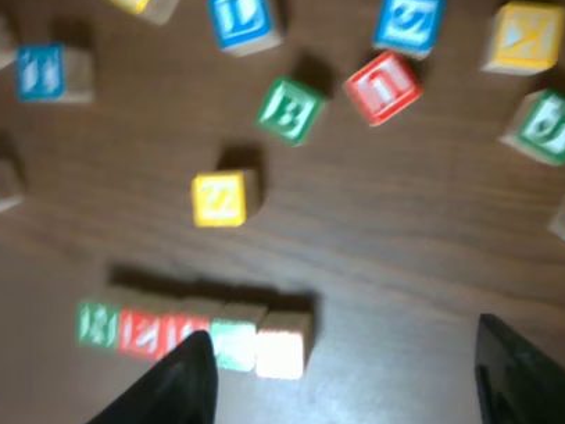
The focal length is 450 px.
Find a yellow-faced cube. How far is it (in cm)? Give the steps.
Pixel: (528, 25)
Opposite edges: (518, 74), (530, 3)
Size in the image = sqrt((530 - 518)^2 + (74 - 3)^2) = 72 px
Actual size ≈ 3.5 cm
Depth = focal length * actual size / size in the image = 450 * 3.5 / 72 = 21.9 cm
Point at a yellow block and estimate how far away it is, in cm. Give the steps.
Pixel: (220, 188)
Opposite edges: (193, 198), (245, 198)
Size in the image = 245 - 193 = 52 px
Actual size ≈ 3.2 cm
Depth = focal length * actual size / size in the image = 450 * 3.2 / 52 = 27.7 cm
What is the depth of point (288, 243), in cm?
29.9
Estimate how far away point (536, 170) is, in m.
0.270
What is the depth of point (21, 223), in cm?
32.5
